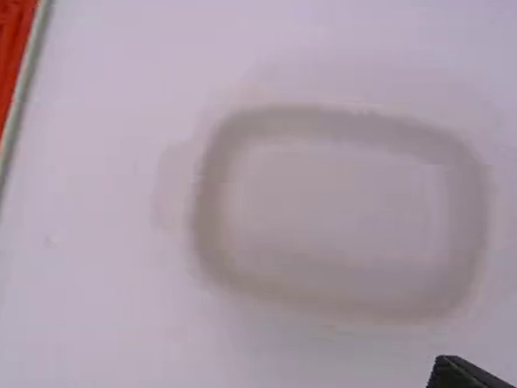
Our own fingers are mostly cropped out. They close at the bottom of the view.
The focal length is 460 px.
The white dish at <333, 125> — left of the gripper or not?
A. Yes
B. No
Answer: B. No
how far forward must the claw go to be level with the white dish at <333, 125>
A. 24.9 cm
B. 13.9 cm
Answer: A. 24.9 cm
